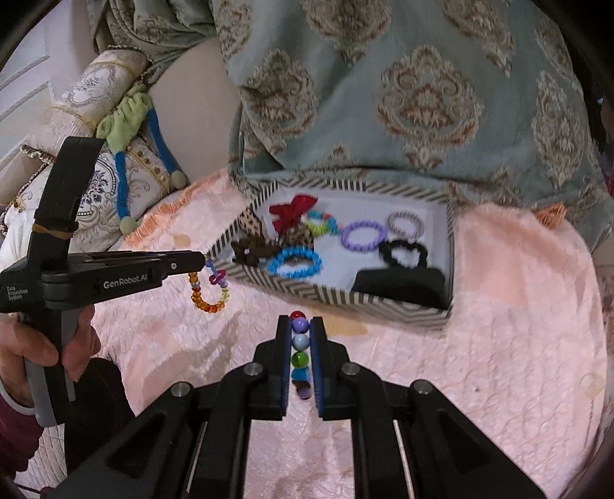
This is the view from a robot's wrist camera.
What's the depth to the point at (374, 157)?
38.6 cm.

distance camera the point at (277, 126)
43.9 cm.

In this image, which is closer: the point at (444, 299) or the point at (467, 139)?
The point at (444, 299).

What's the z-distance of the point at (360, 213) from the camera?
36.8 cm.

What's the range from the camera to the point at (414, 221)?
32.7 cm.

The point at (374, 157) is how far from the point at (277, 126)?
21.5 cm.

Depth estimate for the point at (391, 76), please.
30.4 cm.

